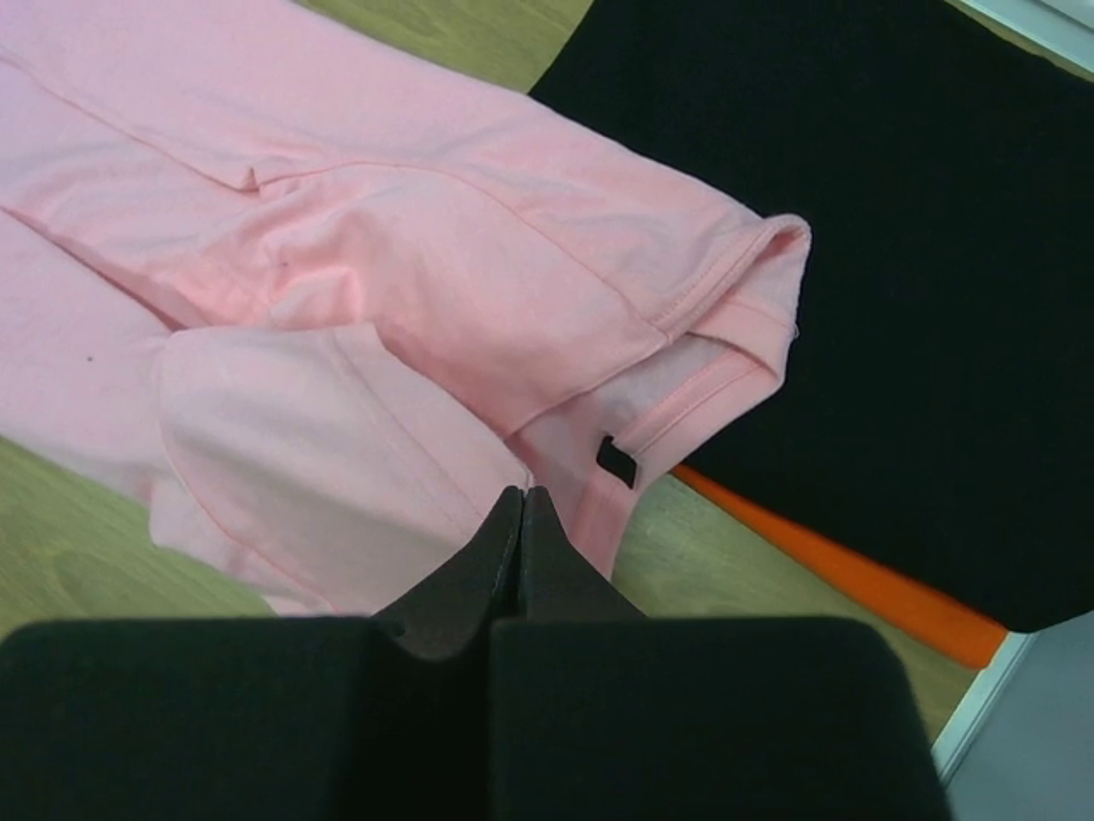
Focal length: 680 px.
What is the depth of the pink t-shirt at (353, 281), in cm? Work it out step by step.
Real size ≈ 24.2 cm
Opposite edges: (237, 576), (438, 69)
Size in pixels = √((438 − 237)² + (576 − 69)²) = 545 px
Distance from the camera = focal length × real size / size in pixels = 680 × 24.2 / 545 = 30.2 cm
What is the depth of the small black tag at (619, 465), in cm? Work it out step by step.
Real size ≈ 1.9 cm
Opposite edges: (601, 446), (634, 480)
Size in pixels = √((634 − 601)² + (480 − 446)²) = 47 px
Distance from the camera = focal length × real size / size in pixels = 680 × 1.9 / 47 = 27.5 cm
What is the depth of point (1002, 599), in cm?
24.3
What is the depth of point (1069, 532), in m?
0.23
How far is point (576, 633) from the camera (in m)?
0.03
